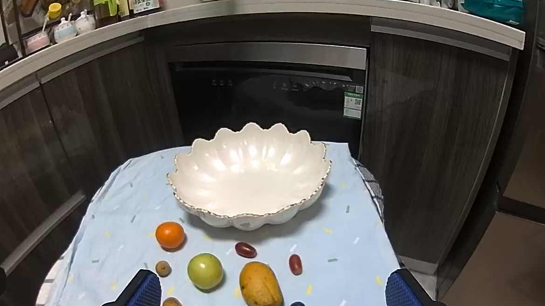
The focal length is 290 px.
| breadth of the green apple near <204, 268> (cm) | 4.6 |
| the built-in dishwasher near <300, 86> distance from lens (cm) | 66.7 |
